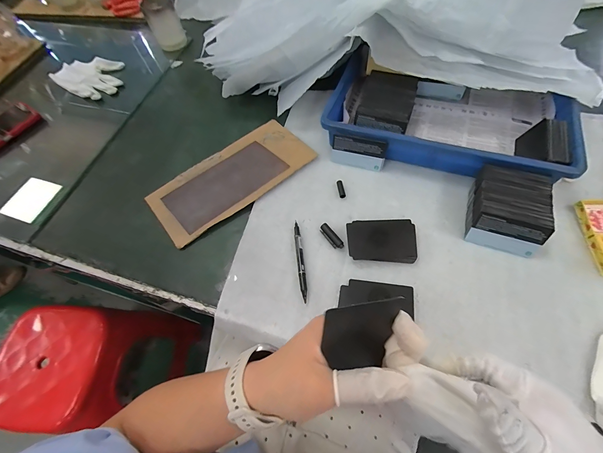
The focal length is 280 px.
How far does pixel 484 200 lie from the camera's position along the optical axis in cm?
37.6

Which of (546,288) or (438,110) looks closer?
(546,288)

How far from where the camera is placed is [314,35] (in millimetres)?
439

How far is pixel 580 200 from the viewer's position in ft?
1.317

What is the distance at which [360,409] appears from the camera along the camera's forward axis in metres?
0.448

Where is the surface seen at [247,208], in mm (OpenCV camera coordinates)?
(-88, -30, 456)

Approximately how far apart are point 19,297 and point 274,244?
1.446 meters

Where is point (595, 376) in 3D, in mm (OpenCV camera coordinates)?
(324, 165, 309)

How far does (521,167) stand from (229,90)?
49.9 centimetres

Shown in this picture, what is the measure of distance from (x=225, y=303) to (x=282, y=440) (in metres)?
0.214

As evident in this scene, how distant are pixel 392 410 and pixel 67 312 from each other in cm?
84.2

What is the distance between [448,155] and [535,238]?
15.8cm

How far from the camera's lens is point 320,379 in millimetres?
178

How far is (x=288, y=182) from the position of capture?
0.471m

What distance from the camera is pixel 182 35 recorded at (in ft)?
2.174

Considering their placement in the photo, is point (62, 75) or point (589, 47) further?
point (62, 75)

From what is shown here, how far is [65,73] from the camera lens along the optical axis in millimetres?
662

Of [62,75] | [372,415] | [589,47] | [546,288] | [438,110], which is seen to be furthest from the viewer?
[62,75]

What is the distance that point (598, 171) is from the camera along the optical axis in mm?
426

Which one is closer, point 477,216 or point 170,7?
point 477,216

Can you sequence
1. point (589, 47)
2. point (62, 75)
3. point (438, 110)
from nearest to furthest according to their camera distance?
point (438, 110) → point (589, 47) → point (62, 75)

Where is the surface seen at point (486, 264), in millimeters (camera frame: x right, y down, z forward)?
(255, 52, 384)

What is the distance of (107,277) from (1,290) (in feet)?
4.109
